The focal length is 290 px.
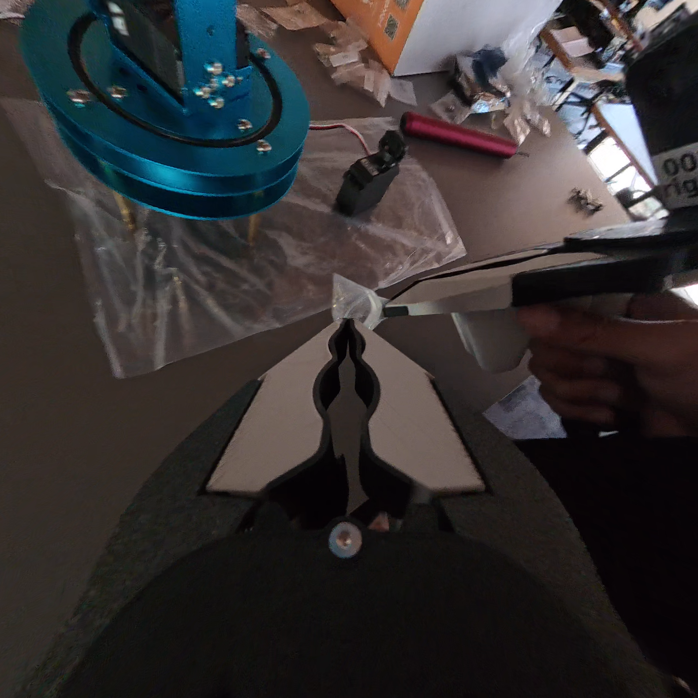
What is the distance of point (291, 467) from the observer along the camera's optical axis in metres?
0.068

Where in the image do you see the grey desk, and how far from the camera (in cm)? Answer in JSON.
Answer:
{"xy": [55, 379], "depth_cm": 14.8}

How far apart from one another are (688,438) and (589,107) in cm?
509.6

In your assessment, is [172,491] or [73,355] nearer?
[172,491]

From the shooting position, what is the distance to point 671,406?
14.1 centimetres

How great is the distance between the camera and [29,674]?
116 mm

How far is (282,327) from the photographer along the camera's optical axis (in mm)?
200

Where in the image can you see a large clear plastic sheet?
(234, 280)

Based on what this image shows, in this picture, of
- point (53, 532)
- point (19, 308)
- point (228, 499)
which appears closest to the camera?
point (228, 499)

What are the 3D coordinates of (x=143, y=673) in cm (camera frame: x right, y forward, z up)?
(-2.7, 3.8, -4.2)

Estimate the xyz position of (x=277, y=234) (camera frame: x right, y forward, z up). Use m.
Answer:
(-0.054, 0.221, 0.086)

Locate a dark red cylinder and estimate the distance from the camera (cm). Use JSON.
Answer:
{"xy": [458, 135], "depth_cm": 33.5}

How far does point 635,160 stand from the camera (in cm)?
161.0

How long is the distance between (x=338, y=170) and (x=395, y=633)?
0.302 meters

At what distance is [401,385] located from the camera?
0.302ft

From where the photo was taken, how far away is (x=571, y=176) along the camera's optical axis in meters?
0.438

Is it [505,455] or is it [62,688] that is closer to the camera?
[62,688]

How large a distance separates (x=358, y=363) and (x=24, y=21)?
196 millimetres

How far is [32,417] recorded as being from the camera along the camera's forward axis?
0.462 ft

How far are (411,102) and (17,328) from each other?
16.40 inches

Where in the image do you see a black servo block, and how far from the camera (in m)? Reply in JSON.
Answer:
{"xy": [365, 181], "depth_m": 0.224}
